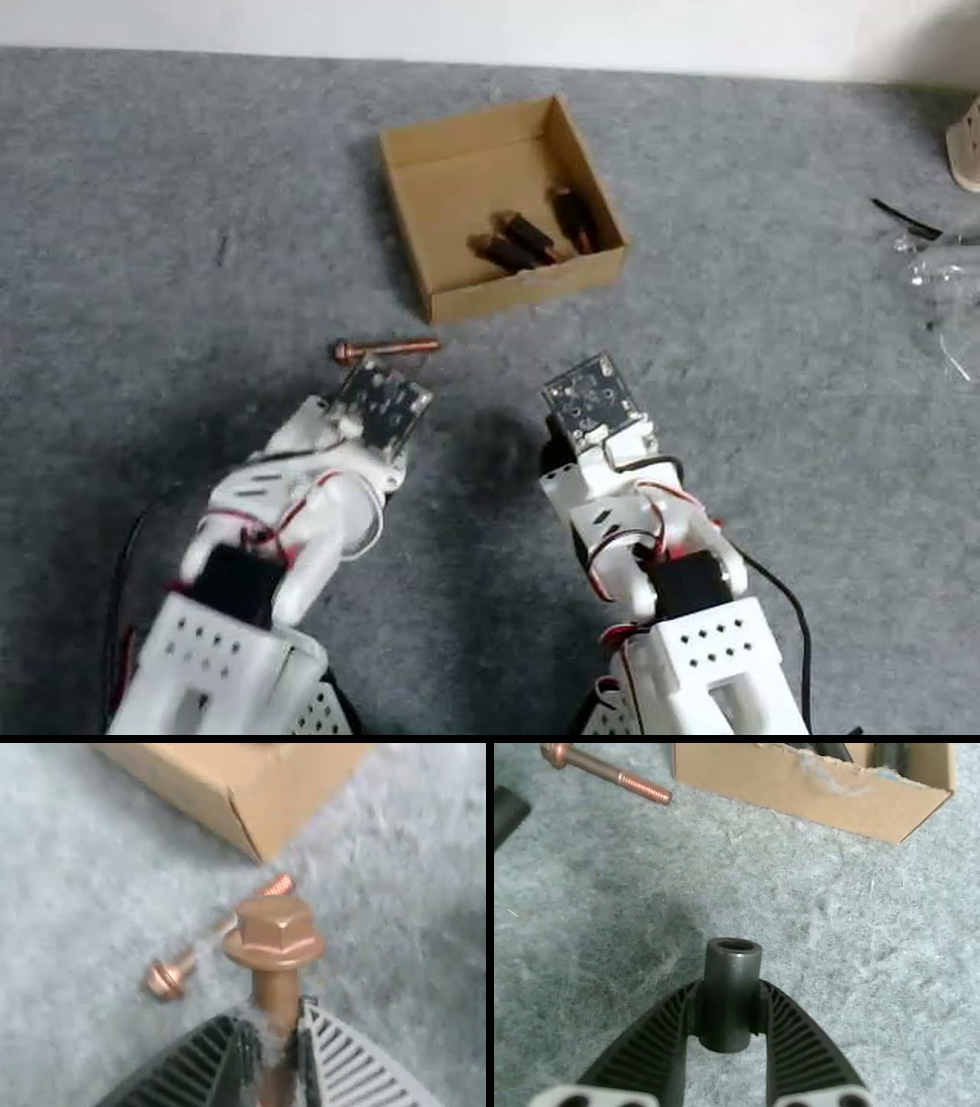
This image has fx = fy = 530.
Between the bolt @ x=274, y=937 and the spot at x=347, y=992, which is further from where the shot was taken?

the spot at x=347, y=992

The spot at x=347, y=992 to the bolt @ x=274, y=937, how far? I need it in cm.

11.3 centimeters

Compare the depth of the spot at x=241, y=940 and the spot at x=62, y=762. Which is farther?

the spot at x=62, y=762

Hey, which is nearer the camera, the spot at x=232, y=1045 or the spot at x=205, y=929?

the spot at x=232, y=1045

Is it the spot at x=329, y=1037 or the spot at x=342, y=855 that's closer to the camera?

the spot at x=329, y=1037

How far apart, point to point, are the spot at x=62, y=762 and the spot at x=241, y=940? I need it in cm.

25.4 centimeters

